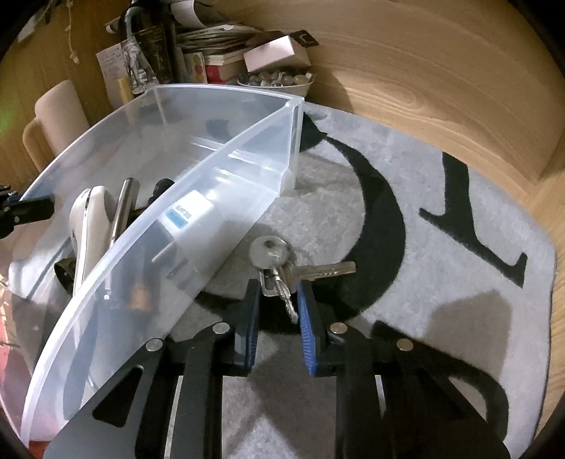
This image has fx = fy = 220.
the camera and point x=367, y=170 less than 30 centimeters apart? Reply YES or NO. YES
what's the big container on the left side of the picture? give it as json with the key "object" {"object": "plastic bin"}
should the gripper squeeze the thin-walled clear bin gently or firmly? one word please gently
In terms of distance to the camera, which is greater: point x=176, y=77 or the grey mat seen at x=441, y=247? point x=176, y=77
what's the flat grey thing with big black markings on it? a grey mat
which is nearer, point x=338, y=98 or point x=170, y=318 point x=170, y=318
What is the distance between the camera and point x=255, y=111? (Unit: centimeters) 13.3
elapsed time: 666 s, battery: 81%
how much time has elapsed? 666 seconds
